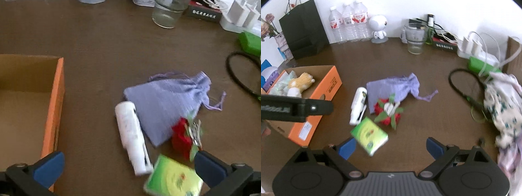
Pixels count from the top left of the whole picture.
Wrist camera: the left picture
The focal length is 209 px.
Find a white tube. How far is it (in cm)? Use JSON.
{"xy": [131, 137], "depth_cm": 25.7}
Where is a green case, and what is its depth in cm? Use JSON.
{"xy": [260, 45], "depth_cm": 45.8}
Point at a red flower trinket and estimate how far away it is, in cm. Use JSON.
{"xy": [184, 134], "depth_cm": 25.6}
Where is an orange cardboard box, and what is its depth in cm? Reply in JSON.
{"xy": [54, 109], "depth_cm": 21.2}
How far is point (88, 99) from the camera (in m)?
0.310
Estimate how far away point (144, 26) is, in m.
0.445
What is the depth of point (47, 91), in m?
0.298
